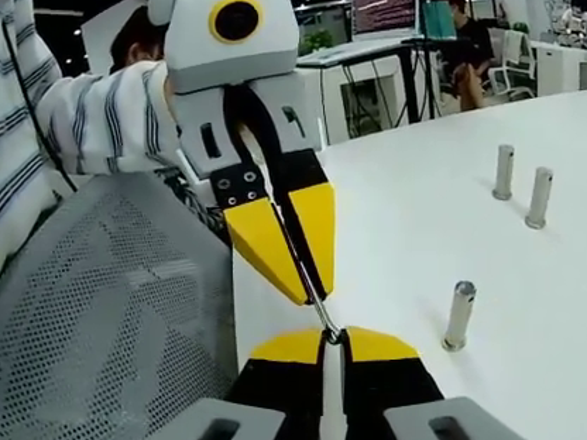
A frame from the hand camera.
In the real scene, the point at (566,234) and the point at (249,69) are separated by 33.2cm, point to point.
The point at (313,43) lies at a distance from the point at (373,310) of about 314.7cm.
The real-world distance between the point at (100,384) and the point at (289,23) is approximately 24.5cm.
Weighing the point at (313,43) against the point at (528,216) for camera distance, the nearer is the point at (528,216).
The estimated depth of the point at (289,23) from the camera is 13.3cm.
